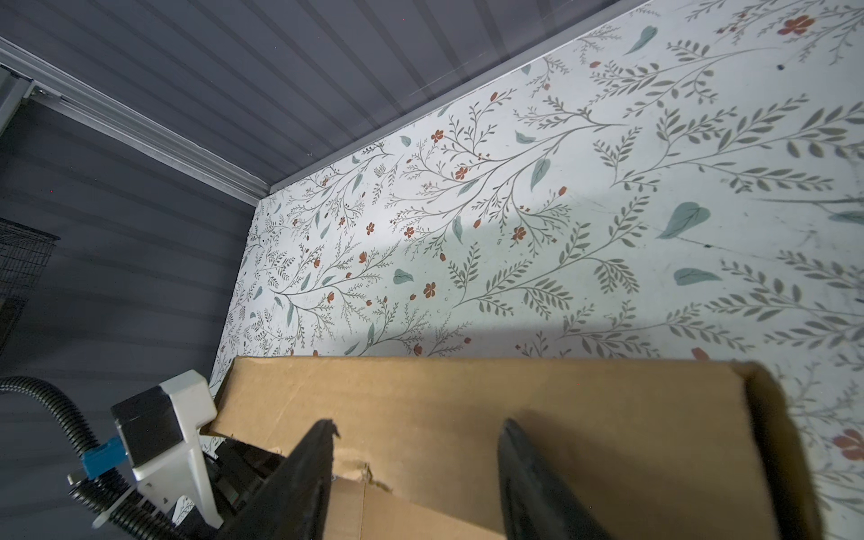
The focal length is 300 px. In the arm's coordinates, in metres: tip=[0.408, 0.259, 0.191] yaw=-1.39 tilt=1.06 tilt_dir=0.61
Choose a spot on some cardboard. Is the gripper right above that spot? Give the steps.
Cardboard: at (670, 443)
Where the gripper would land: (444, 433)
Gap right in the picture ≈ 0.064 m
Gap up in the picture ≈ -0.001 m
Picture right, in the arm's axes = (cos(yaw), sin(yaw)) = (cos(-1.39), sin(-1.39)) = (0.180, -0.984)
Picture up, in the arm's axes = (-sin(yaw), cos(yaw)) = (0.984, 0.180)
Move = gap right × picture right + gap up × picture up = 0.064 × (0.180, -0.984) + (-0.001) × (0.984, 0.180) = (0.011, -0.063) m
Goal = tip + move = (0.408, 0.259) + (0.011, -0.063) = (0.419, 0.196) m
Distance to move = √(0.011² + (-0.063)²) = 0.064 m
Lined up (within 0.02 m)? 0.064 ≥ 0.02, so no
